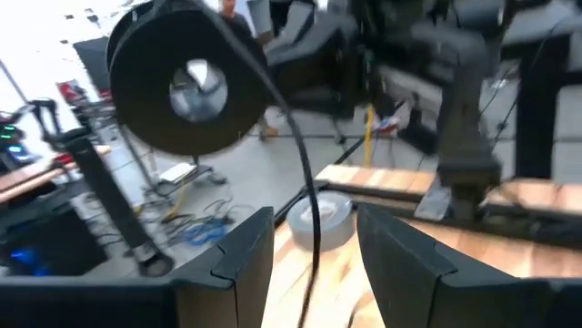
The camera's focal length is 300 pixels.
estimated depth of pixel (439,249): 6.9 cm
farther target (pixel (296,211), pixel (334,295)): Pixel (296,211)
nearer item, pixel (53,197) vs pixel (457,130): Pixel (457,130)
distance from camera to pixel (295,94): 17.1 cm
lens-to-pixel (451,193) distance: 50.8 cm
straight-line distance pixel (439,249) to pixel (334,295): 44.5 cm
